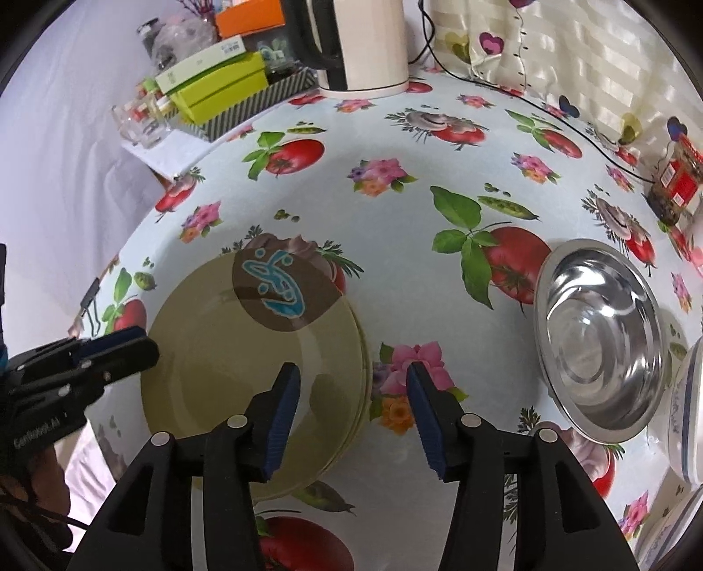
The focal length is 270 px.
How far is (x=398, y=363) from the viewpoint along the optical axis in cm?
15.4

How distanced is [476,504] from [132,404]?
0.827 feet

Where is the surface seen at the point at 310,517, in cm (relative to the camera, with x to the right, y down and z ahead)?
(-2.3, 12.8, 11.9)

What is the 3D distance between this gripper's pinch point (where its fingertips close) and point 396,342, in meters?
0.041

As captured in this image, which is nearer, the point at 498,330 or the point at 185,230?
the point at 498,330

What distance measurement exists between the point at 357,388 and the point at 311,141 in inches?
10.65

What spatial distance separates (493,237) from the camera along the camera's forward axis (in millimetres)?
182

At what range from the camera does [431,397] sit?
0.090 m

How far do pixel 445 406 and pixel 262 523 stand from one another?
0.455 feet

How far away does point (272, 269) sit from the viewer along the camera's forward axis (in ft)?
0.518

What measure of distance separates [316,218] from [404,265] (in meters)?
0.083

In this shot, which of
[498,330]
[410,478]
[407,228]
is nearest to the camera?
[410,478]

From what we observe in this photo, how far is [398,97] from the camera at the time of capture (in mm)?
307

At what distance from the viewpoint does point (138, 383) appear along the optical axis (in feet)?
0.563

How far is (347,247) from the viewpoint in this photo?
195mm

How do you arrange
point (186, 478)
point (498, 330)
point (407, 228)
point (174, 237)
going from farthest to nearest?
1. point (174, 237)
2. point (407, 228)
3. point (498, 330)
4. point (186, 478)

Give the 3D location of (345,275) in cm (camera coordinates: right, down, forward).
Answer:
(-0.4, -1.6, 18.5)

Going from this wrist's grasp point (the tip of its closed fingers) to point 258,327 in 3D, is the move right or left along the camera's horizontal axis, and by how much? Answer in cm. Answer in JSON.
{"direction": "left", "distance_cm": 5.6}

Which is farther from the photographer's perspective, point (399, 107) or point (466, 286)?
point (399, 107)

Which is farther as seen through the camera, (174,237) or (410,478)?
(174,237)

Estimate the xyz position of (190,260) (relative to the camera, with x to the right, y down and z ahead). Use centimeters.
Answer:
(-14.9, -3.6, 21.8)

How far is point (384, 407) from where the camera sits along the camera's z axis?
14.4cm

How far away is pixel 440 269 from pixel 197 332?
168mm

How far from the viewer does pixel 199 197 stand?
0.857ft

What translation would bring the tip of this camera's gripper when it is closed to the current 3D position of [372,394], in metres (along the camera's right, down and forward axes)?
(0.011, 0.018, 0.018)

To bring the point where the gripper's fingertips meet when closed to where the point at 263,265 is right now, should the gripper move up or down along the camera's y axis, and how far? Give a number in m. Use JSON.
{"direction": "up", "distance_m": 0.057}

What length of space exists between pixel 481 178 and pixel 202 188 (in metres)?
0.303
